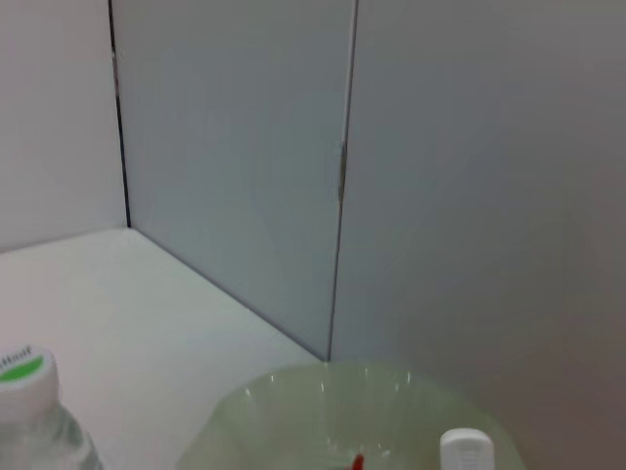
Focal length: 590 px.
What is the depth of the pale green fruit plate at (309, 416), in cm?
40.3
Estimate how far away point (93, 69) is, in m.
0.724
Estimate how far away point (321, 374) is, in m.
0.454
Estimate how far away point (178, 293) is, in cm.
65.8
